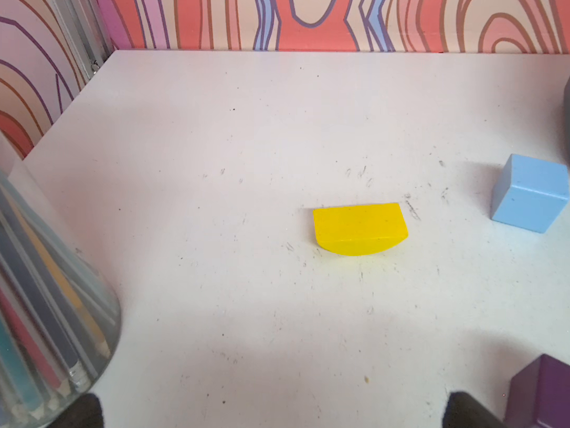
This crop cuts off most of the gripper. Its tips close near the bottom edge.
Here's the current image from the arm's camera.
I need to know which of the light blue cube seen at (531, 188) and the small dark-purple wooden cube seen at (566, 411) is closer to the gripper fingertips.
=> the small dark-purple wooden cube
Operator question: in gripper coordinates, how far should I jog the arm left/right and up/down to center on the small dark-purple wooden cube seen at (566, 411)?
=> right 4.4 inches, then down 1.3 inches
